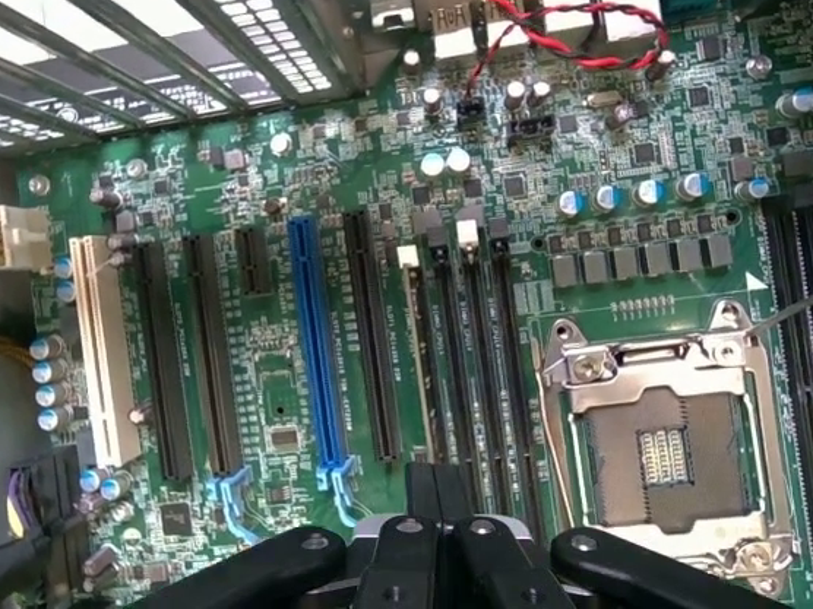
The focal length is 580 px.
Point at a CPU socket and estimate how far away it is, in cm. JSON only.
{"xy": [663, 433], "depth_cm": 19.9}
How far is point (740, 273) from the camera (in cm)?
19.7
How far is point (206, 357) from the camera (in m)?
0.21
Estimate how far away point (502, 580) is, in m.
0.08
